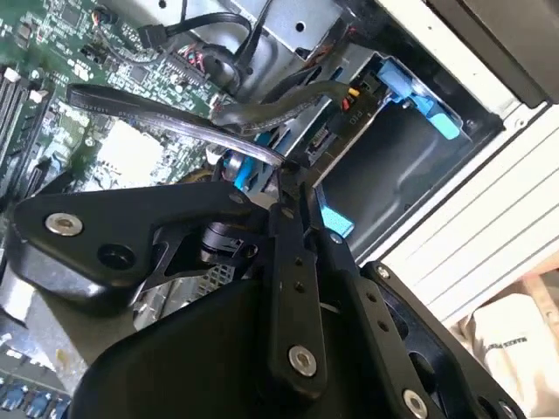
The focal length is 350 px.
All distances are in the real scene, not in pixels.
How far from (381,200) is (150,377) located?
0.183 metres

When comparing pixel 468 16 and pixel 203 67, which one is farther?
pixel 203 67

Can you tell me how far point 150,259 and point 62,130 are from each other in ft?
0.949

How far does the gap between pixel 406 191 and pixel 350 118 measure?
6.5 cm

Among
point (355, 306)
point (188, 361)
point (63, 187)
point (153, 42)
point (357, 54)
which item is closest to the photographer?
point (188, 361)

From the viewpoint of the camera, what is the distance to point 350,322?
0.085 metres

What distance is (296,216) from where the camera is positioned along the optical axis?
116 millimetres

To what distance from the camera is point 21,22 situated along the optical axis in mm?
261

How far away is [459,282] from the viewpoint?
0.423m

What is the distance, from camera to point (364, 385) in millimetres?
71

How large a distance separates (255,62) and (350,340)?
260 mm

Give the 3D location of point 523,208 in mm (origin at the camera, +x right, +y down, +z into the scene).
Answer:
(266, -1, 370)

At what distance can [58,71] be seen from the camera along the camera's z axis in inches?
10.92

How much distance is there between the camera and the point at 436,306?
17.43 inches

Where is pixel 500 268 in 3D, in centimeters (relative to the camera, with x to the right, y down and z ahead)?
(26.8, 7.2, 41.4)

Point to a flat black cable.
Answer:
(175, 118)

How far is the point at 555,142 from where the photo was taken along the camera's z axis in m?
0.334

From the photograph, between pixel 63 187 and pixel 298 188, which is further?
pixel 63 187
